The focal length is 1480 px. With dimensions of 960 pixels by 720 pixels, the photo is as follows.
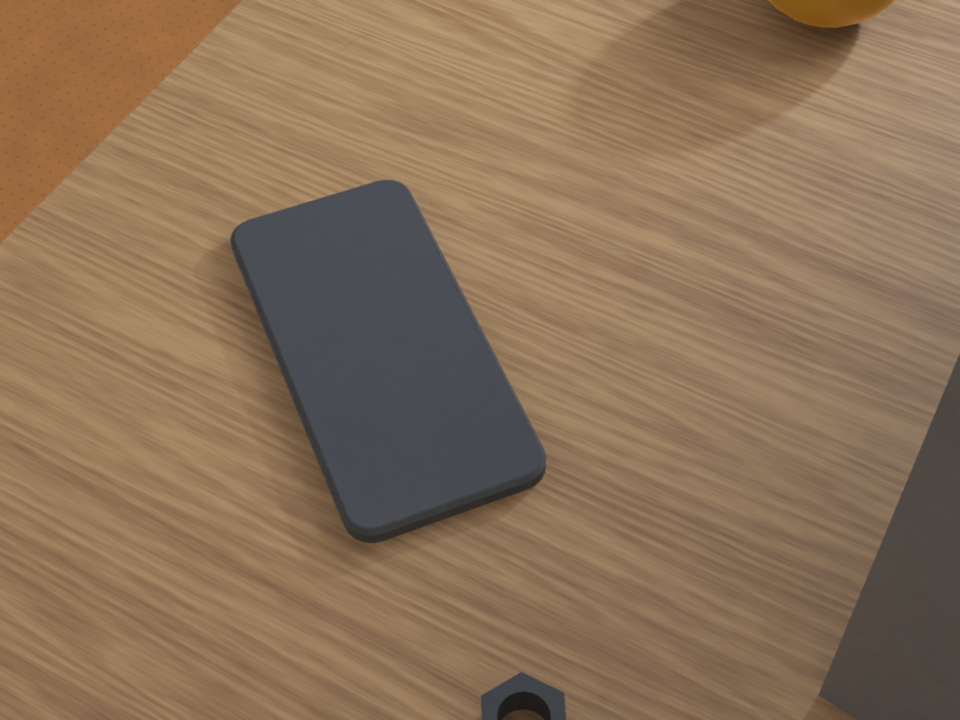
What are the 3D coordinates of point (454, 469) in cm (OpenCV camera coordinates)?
(-0.9, 3.8, 50.9)

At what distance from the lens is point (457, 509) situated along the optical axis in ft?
1.65

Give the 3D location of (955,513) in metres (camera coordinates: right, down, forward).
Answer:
(0.116, 0.037, 0.361)

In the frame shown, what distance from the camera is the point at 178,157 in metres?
0.61

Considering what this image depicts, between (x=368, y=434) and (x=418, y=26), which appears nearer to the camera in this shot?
(x=368, y=434)

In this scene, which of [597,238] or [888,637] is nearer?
[888,637]

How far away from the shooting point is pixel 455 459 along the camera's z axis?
1.676 ft

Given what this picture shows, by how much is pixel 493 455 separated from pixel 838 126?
8.74 inches

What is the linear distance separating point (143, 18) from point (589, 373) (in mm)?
1527

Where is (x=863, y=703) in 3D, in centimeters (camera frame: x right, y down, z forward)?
(11.7, 10.5, 45.2)

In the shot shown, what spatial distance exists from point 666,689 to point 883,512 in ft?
0.34

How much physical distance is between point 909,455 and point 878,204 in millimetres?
120

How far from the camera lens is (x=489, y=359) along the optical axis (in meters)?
0.54

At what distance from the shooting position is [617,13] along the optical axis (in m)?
0.66

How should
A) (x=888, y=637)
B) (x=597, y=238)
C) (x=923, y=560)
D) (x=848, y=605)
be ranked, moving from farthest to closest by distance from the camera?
(x=597, y=238) → (x=848, y=605) → (x=888, y=637) → (x=923, y=560)

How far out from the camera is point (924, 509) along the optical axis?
0.37 meters

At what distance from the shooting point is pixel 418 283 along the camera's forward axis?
0.56 meters

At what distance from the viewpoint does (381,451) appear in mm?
513

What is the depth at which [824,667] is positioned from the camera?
47.2 cm

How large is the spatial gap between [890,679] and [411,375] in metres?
0.20

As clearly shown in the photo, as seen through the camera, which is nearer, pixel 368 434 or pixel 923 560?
pixel 923 560

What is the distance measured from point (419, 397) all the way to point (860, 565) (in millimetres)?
162

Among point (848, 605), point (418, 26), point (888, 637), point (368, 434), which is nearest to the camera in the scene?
point (888, 637)
